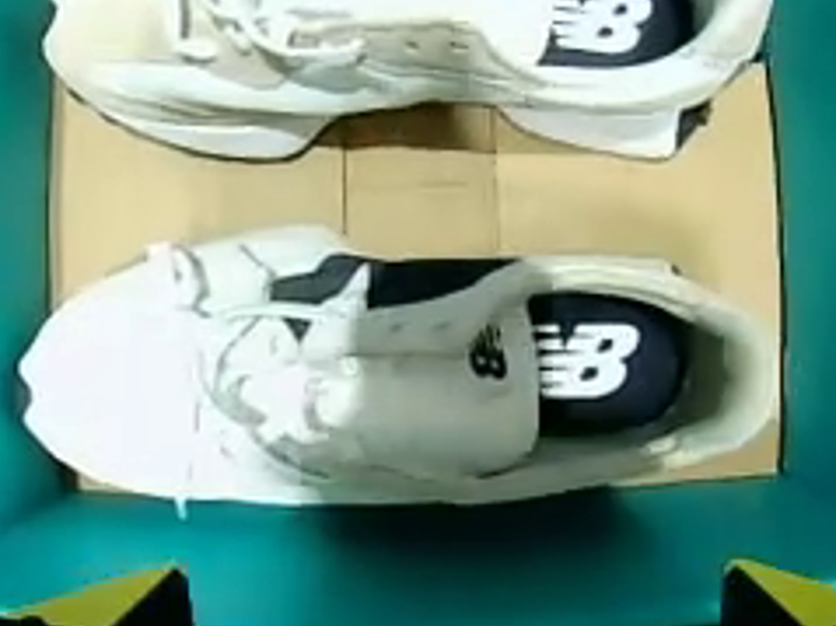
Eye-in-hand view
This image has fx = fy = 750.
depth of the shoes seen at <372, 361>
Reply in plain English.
Seen from the camera, the shoes seen at <372, 361> lies at a depth of 23.6 centimeters.
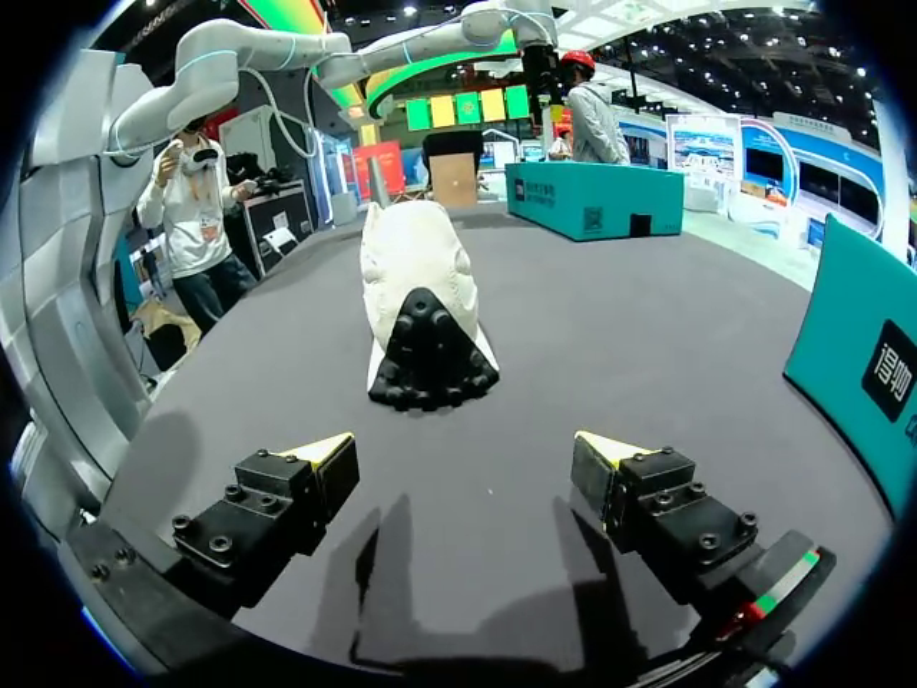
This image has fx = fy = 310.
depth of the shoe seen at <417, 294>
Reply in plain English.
Seen from the camera, the shoe seen at <417, 294> lies at a depth of 15.8 centimeters.
